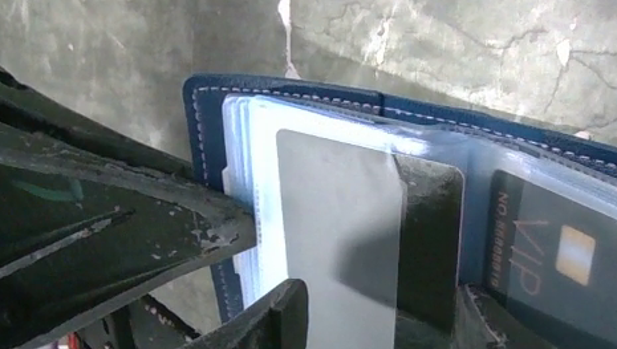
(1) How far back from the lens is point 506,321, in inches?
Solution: Roughly 4.1 in.
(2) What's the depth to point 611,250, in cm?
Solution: Its depth is about 10.3 cm.
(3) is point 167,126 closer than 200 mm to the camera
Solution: No
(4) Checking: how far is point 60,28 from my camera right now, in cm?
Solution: It's about 29.1 cm away.
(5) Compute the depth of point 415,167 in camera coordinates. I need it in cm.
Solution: I'd say 12.9 cm.
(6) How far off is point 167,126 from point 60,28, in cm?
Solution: Around 8.8 cm, point to point.
